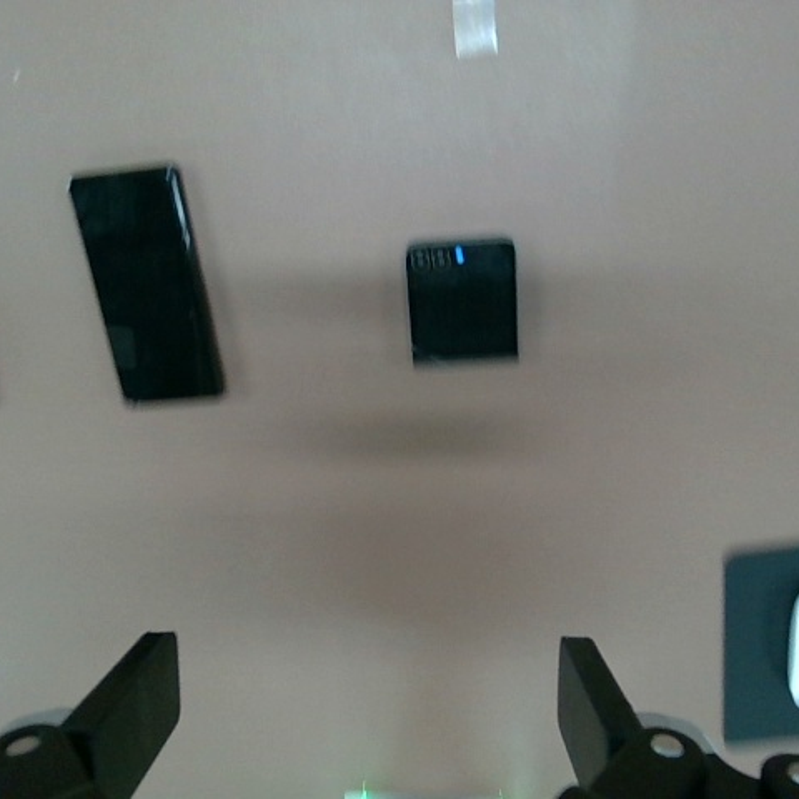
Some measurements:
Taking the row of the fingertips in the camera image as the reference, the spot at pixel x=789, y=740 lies below it.
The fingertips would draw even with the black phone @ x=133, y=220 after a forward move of 10.4 in.
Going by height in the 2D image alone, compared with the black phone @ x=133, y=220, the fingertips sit lower.
